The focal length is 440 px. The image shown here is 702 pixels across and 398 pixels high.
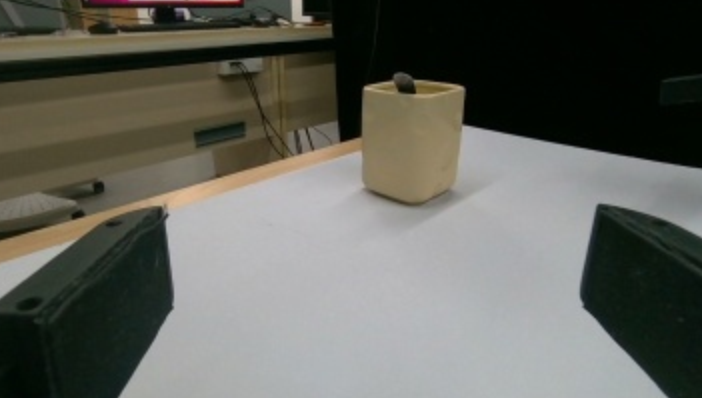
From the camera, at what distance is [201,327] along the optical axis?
0.878 ft

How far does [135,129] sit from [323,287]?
1296mm

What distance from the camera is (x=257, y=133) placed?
169.1 cm

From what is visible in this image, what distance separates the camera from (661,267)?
75 millimetres

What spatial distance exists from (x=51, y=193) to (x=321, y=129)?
1278 mm

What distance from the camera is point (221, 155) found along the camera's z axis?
2138 mm

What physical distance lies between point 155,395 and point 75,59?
38.40 inches

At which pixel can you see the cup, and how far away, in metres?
[413,141], 0.403 metres

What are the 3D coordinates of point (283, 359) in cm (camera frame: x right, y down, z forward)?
(-3.9, 9.1, 24.4)

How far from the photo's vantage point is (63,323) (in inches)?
2.30

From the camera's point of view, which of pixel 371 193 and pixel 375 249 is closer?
pixel 375 249

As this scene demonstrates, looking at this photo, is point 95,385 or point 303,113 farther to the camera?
point 303,113

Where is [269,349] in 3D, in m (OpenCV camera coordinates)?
(-0.048, 0.088, 0.252)

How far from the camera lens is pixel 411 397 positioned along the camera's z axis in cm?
22.2

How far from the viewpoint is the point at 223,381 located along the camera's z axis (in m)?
0.228

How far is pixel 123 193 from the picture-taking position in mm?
2009

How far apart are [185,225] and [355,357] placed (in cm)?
22.6

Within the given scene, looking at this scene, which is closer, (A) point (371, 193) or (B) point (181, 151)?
(A) point (371, 193)
